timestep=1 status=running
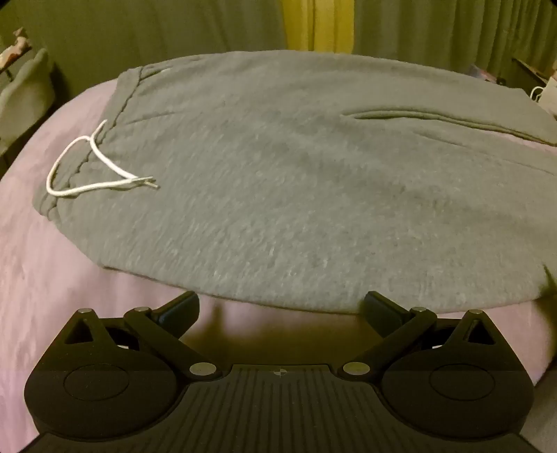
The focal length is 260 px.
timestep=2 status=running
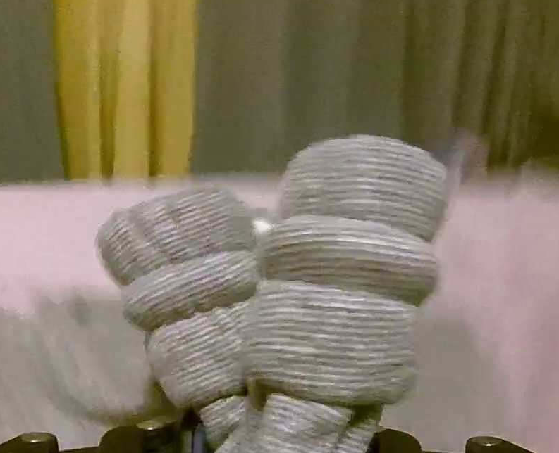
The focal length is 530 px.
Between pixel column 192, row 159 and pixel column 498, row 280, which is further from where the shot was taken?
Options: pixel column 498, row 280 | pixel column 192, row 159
pixel column 192, row 159
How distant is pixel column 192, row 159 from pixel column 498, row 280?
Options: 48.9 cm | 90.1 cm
90.1 cm
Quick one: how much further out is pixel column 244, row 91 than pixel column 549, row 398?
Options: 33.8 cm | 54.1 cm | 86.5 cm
86.5 cm
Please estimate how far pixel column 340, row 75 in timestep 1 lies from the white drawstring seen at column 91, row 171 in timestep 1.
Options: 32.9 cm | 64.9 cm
32.9 cm
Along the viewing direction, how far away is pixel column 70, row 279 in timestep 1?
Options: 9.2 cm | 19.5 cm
19.5 cm
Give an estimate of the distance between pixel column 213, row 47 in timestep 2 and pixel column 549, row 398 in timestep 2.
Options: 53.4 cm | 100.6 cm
100.6 cm
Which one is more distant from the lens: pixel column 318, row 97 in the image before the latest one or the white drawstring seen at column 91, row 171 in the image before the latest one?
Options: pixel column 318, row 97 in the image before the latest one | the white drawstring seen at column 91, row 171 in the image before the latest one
pixel column 318, row 97 in the image before the latest one
